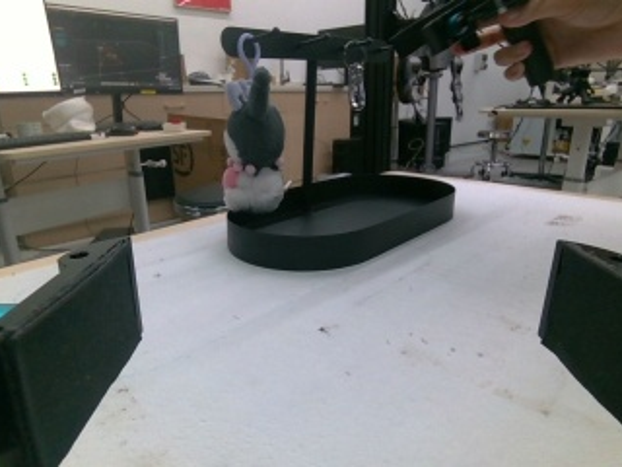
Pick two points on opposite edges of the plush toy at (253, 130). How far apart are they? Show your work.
True size ≈ 12.8 cm
Opposite edges: (251, 211), (256, 69)
Size in pixels = √((256 - 251)² + (211 - 69)²) = 142 px
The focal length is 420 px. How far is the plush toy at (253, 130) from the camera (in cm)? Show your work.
Depth = focal length · true size / size in pixels = 420 · 12.8 / 142 = 37.9 cm
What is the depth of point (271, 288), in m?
0.307
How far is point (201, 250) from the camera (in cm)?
38.9
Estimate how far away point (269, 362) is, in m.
0.221
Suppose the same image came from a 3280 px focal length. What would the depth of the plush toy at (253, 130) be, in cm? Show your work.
Depth = focal length · true size / size in pixels = 3280 · 12.8 / 142 = 295.7 cm
